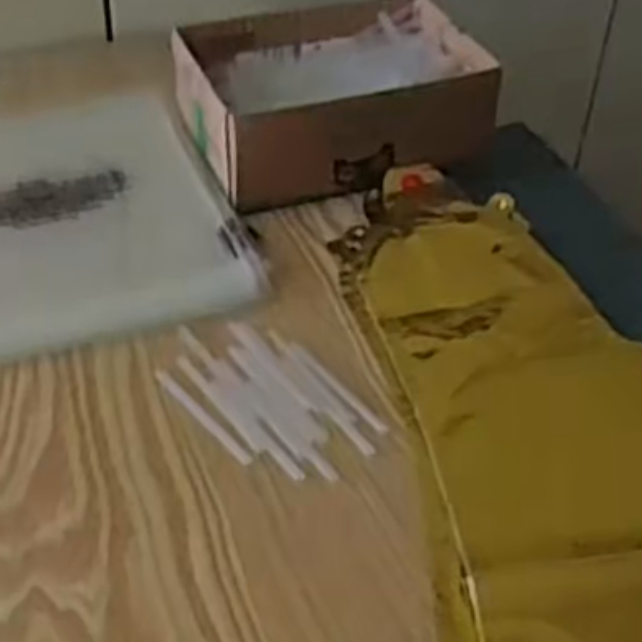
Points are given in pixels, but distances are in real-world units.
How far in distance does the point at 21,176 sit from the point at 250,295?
18.4 centimetres

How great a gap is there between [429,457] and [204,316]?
15.7 cm

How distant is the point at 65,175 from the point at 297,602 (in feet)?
1.144

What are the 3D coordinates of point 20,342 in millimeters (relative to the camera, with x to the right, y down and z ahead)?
(-168, 12, 606)

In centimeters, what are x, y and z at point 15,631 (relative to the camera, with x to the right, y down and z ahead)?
(-13.0, 13.3, 46.3)

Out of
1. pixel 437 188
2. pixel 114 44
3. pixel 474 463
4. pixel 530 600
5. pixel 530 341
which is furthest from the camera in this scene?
pixel 114 44

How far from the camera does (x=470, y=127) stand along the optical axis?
2.345 feet

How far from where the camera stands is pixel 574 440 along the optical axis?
0.551 meters

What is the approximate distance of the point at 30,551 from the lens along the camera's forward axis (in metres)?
0.496

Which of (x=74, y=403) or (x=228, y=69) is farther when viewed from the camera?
(x=228, y=69)

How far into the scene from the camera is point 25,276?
0.647m

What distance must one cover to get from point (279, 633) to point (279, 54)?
436 mm

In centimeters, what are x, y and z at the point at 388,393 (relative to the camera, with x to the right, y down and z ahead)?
(3.5, 3.8, 58.0)

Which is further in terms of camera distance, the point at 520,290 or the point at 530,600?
the point at 520,290

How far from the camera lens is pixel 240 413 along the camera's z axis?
1.856 feet

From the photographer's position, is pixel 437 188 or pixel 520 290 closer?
pixel 520 290

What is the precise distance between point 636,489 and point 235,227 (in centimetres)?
28.4

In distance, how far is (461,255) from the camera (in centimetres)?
66.3

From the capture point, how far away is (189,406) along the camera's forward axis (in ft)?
1.859

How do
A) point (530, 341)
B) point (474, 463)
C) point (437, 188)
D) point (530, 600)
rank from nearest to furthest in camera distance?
point (530, 600) < point (474, 463) < point (530, 341) < point (437, 188)

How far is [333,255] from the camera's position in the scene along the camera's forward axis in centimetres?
67.4

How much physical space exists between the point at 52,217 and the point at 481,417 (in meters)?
0.301

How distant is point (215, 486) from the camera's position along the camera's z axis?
52.8 cm
